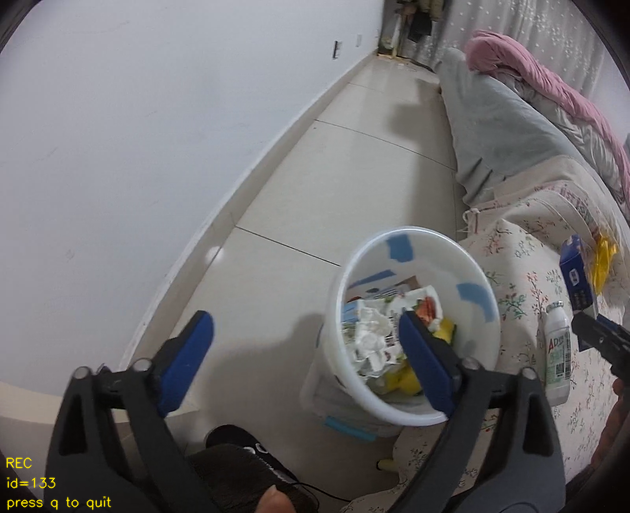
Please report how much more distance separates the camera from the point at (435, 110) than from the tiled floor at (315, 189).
About 0.436 m.
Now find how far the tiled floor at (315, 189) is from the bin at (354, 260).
About 0.494 m.
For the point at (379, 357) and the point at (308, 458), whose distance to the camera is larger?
The point at (308, 458).
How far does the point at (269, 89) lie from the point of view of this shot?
About 0.478 m.
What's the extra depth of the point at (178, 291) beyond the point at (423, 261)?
About 0.173 m.
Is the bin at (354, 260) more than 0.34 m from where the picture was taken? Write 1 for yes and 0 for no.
0
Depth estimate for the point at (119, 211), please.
About 0.246 m.
